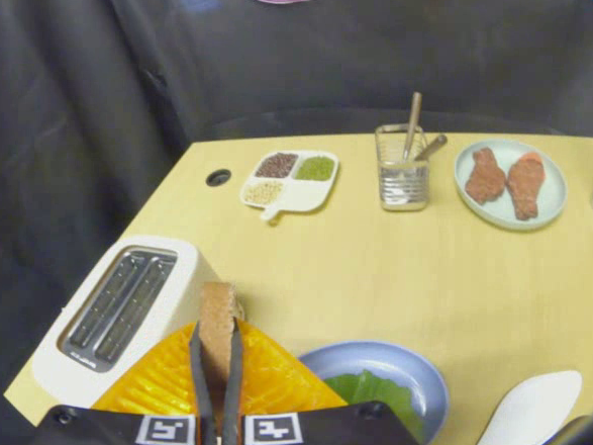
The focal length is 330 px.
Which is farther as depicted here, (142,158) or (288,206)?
(142,158)

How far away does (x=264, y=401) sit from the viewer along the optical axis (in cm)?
8.5

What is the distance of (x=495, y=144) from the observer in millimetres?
513

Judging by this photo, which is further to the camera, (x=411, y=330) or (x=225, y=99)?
(x=225, y=99)

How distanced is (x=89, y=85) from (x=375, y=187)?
68.5 cm

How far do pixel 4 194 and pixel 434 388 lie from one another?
0.81 metres

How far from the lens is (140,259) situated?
0.29 m

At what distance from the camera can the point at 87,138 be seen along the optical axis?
2.181 feet

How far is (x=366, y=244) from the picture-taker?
1.518 ft

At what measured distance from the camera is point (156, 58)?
2.243 ft

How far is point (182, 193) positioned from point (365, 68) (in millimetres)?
502

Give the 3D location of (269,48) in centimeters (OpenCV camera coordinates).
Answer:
(-4.2, -44.9, 65.3)

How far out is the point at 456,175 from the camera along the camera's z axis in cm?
48.0

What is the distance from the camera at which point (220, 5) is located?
22.62 inches

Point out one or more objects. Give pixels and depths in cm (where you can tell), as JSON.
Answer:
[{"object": "greens", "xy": [379, 392], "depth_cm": 29.2}, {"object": "bread slice", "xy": [217, 317]}]

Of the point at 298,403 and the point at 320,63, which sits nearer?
the point at 298,403

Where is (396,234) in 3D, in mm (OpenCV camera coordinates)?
(145, 21, 464)

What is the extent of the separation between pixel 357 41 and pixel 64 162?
2.356 feet
